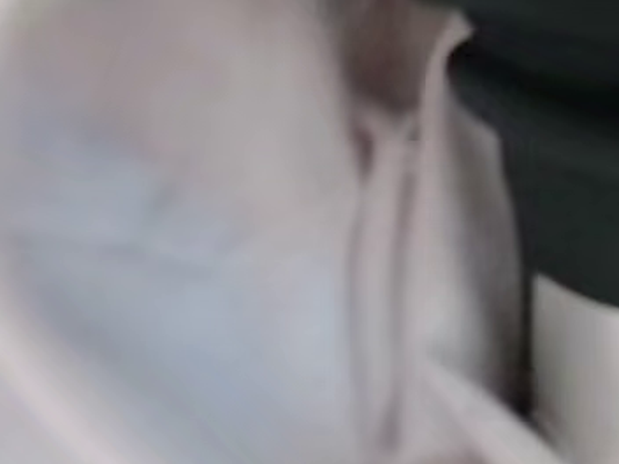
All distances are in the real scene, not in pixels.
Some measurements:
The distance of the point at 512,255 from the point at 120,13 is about 3 in.
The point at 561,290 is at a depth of 3 in.
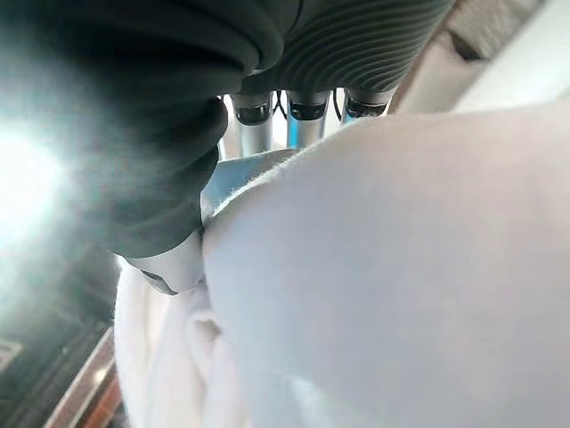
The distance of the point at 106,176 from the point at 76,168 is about 1 in.
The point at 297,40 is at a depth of 3 in.
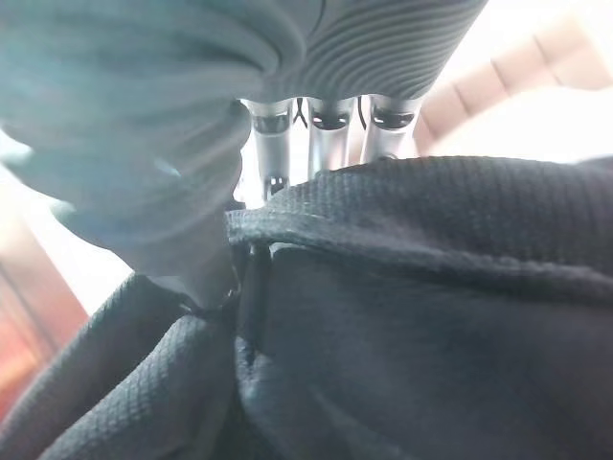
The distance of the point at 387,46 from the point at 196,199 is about 3 in.
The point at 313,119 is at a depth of 5 in.
